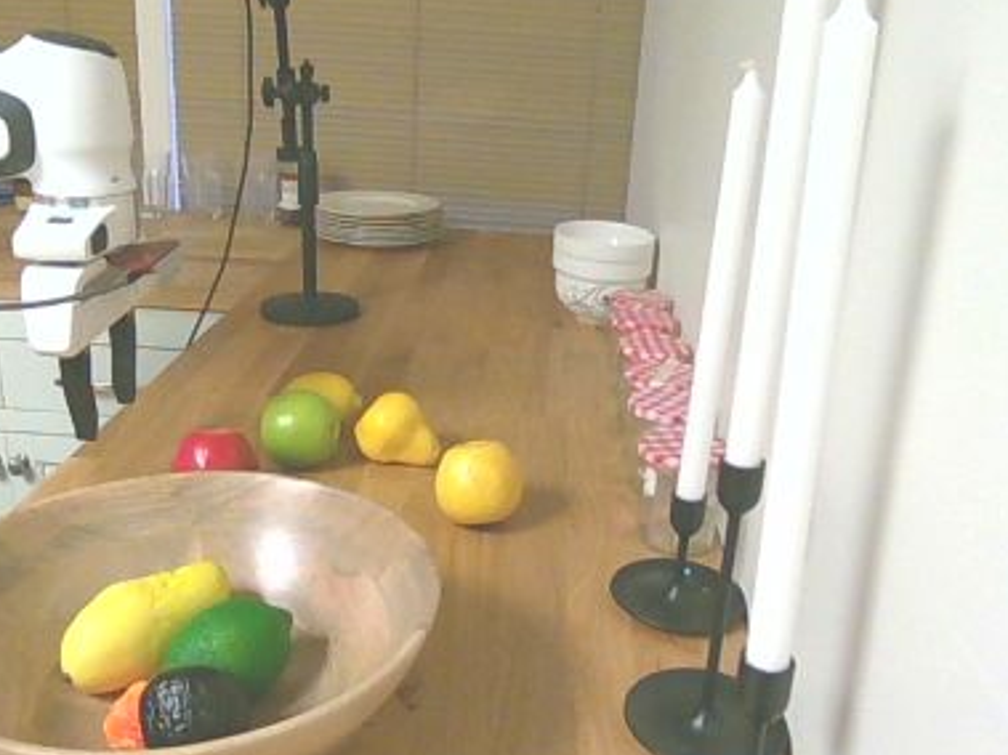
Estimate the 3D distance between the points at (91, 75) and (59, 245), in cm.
14.2
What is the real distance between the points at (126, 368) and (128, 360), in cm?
0.9
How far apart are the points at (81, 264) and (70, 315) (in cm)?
4.3
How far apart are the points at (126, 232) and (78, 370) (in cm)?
12.7
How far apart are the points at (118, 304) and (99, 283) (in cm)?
4.1
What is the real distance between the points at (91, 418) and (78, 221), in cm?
18.0
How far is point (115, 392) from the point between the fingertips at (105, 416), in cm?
4.1
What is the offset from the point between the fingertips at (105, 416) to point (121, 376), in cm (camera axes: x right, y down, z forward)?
0.5, -3.7, 2.9
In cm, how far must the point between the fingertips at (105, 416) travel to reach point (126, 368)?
5.3
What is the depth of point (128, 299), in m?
0.98
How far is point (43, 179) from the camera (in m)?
0.87
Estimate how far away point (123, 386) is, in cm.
101.7
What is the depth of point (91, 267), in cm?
87.0
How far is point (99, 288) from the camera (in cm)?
91.2
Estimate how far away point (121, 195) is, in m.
0.89
